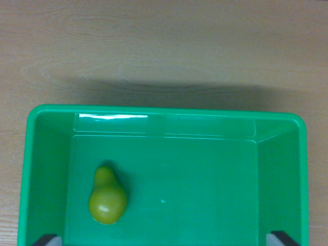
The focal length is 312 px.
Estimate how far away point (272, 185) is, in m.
0.525
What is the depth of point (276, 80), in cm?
60.0
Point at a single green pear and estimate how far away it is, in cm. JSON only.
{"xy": [107, 197], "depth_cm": 50.0}
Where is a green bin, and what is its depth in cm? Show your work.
Position in the image: (164, 110)
Opposite edges: (22, 175), (306, 175)
Size in pixels = 306 - 22 = 284 px
Physical size ≈ 39.9 cm
Distance from the camera = focal length * physical size / size in pixels = 312 * 39.9 / 284 = 43.8 cm
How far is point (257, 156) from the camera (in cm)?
57.8
